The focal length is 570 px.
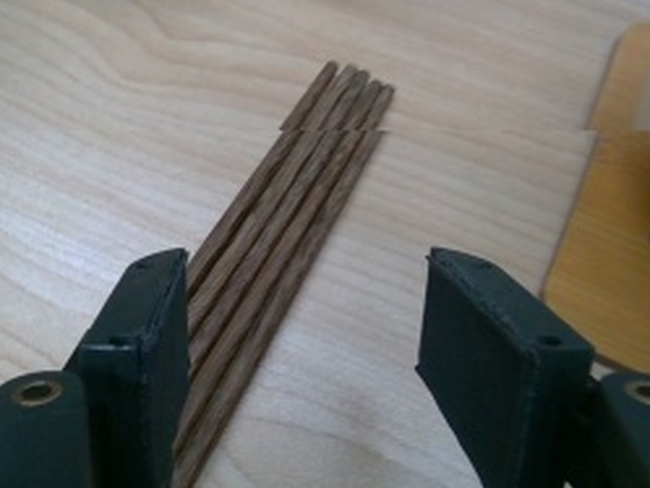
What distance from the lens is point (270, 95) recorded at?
193mm

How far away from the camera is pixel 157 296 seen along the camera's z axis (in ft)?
0.268

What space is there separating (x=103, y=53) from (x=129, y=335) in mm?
159

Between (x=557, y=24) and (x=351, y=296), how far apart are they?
136 millimetres

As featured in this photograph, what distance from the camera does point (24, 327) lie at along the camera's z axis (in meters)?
0.146

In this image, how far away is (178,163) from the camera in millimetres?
176

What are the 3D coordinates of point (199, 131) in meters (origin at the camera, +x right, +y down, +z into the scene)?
(-0.041, -0.037, 0.183)

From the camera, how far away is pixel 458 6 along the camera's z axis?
0.221 m

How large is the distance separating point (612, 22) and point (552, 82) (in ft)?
0.136

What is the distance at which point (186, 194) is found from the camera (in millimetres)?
171

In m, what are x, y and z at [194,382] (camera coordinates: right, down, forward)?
(-0.033, 0.035, 0.139)

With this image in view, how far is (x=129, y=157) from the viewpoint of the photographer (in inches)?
6.92

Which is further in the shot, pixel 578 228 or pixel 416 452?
pixel 578 228

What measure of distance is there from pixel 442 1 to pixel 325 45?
0.168 ft

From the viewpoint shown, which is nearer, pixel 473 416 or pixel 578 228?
pixel 473 416

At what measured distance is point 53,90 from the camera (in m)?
0.187

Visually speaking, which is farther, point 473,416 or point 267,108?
point 267,108

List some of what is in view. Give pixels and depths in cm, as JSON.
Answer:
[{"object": "coaster", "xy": [648, 322], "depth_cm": 16.0}]
